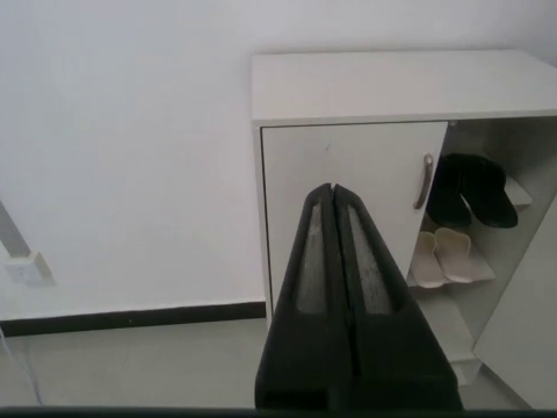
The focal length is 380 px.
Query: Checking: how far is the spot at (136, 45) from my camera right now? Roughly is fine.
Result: 69 centimetres
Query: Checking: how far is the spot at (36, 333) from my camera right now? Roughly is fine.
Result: 113 centimetres
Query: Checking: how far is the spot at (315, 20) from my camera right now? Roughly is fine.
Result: 67 centimetres
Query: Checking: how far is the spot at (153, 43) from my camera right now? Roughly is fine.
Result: 69 centimetres
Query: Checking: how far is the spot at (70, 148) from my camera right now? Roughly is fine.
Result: 79 centimetres
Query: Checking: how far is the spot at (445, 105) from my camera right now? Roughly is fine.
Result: 49 centimetres
